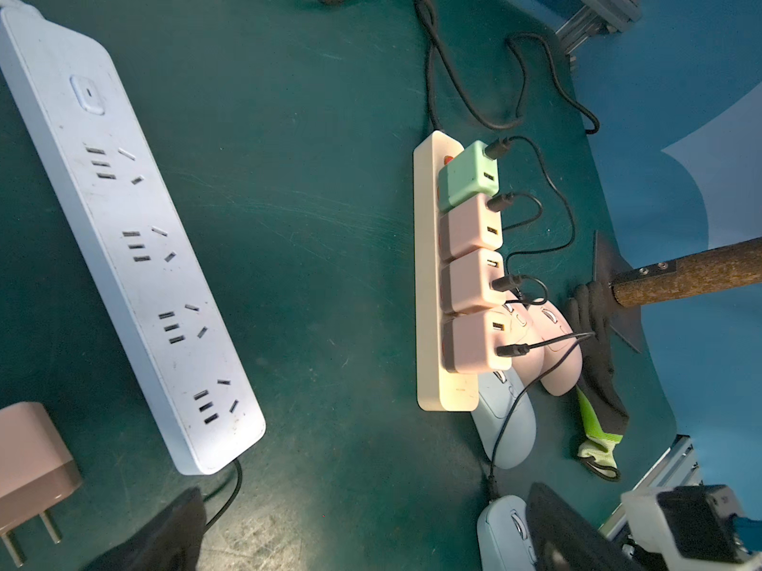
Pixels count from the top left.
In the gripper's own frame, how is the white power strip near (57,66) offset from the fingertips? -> 15.2 centimeters left; 11.8 centimeters up; 13.1 centimeters forward
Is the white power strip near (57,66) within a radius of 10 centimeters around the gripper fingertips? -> no
